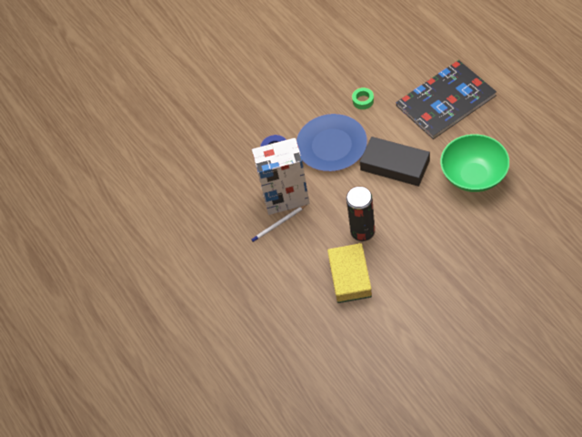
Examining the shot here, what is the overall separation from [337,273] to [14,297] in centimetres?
69.6

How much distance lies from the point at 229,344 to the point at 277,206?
0.328m

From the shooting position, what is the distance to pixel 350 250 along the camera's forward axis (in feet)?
6.898

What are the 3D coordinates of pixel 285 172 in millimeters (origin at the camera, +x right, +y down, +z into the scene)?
(-12, -95, 2105)

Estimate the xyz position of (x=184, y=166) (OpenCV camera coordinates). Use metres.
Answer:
(-0.243, -0.119, 2.316)

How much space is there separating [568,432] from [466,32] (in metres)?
1.012

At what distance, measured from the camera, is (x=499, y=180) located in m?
2.137

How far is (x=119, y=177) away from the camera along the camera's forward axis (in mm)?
2319

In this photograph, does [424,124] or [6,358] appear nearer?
[6,358]

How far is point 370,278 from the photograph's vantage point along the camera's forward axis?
2103mm

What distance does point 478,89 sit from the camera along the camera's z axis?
2.320 m

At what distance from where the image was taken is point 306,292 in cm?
210.2

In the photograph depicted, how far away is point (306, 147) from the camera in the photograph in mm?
2291

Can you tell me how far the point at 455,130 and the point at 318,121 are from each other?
1.011 ft

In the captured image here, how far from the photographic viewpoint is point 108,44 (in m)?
2.551

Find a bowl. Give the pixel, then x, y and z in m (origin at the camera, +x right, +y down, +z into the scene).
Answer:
(475, 163), at (0.402, -0.120, 2.223)

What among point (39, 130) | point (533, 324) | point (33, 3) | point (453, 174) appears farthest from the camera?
point (33, 3)
